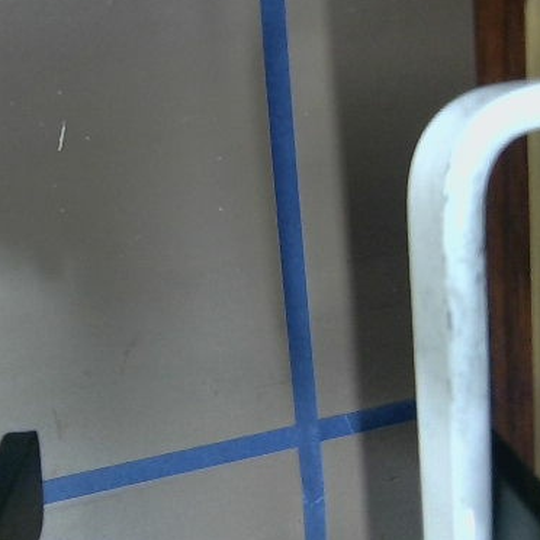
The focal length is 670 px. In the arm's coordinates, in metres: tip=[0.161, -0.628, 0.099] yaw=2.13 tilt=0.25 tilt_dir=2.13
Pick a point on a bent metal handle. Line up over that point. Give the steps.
Bent metal handle: at (446, 288)
Spot straight below the gripper: (156, 324)
Error right in the picture ≈ 0.031 m
Error up in the picture ≈ 0.043 m
Picture right, in the arm's axes = (cos(yaw), sin(yaw)) = (cos(2.13), sin(2.13)) = (-0.531, 0.848)
Picture up, in the arm's axes = (-sin(yaw), cos(yaw)) = (-0.848, -0.531)
Move = error right × picture right + error up × picture up = 0.031 × (-0.531, 0.848) + 0.043 × (-0.848, -0.531) = (-0.053, 0.003) m
New position = tip + move = (0.161, -0.628) + (-0.053, 0.003) = (0.108, -0.625) m
Distance to move = √((-0.053)² + 0.003²) = 0.053 m
Lined up before the move (within 0.02 m)? 0.053 ≥ 0.02, so no
